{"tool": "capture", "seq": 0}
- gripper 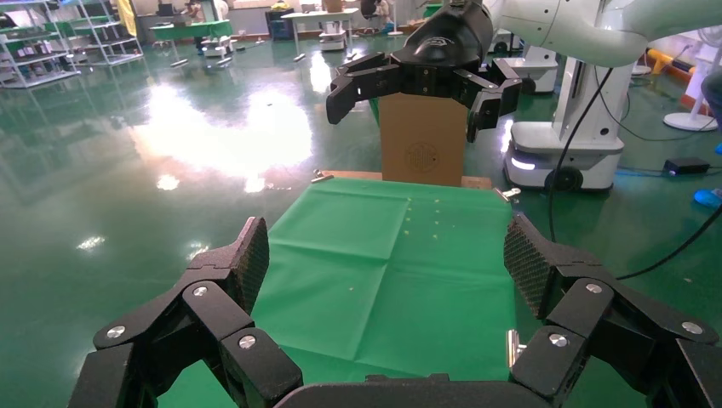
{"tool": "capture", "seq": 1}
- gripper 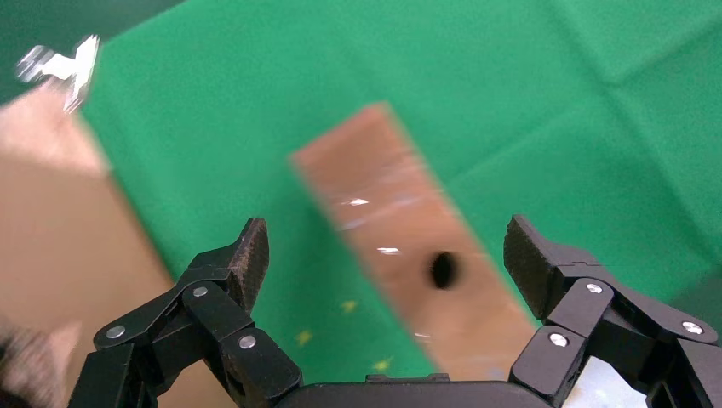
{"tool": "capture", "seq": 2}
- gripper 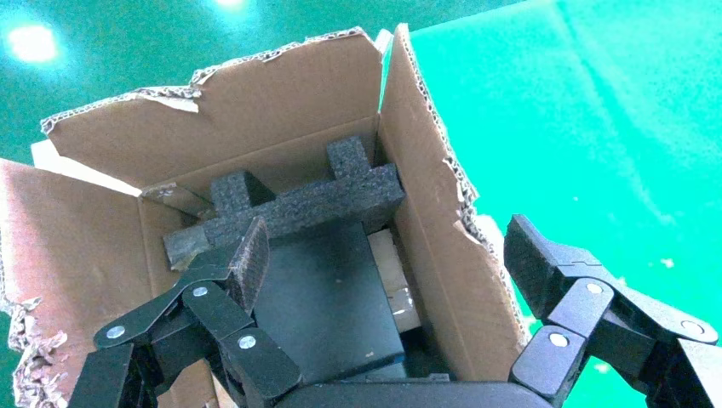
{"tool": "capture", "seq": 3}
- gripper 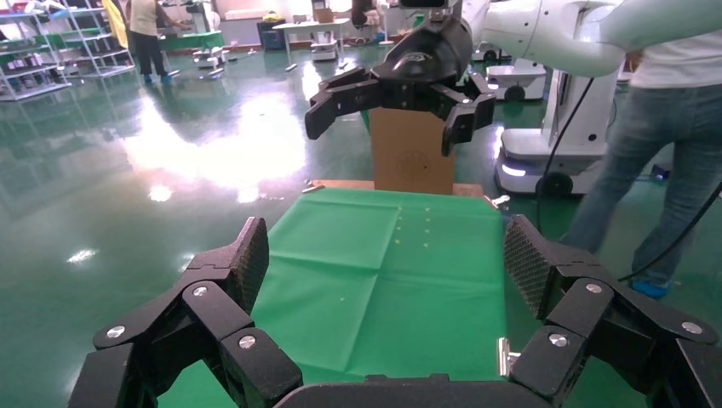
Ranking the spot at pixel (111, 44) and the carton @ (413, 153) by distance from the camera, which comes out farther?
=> spot at pixel (111, 44)
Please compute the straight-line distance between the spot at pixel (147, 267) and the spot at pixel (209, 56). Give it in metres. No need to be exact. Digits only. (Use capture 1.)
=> 0.2
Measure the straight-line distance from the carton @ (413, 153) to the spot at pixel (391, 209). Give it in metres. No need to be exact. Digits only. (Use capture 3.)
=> 0.7
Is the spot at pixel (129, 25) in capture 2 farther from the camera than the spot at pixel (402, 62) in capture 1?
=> yes
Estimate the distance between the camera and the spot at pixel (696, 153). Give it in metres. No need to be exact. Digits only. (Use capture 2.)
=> 0.5
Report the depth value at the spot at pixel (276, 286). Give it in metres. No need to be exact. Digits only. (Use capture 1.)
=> 0.4
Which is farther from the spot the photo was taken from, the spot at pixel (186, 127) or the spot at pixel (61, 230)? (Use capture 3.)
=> spot at pixel (186, 127)
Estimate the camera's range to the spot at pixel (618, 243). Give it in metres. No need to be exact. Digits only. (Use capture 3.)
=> 1.8
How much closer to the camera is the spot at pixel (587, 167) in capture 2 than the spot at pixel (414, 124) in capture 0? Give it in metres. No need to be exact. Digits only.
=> 1.1
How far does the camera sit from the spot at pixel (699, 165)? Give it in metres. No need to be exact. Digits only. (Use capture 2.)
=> 0.5
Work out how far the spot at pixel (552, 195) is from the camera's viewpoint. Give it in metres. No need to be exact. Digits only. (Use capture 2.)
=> 0.5
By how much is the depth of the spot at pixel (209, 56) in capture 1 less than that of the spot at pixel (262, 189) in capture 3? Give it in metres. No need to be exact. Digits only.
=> 2.1
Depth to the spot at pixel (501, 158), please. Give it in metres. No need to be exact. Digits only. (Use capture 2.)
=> 0.5
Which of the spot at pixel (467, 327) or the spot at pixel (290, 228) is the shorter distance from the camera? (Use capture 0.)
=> spot at pixel (467, 327)
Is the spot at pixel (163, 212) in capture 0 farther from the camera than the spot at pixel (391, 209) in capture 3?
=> yes
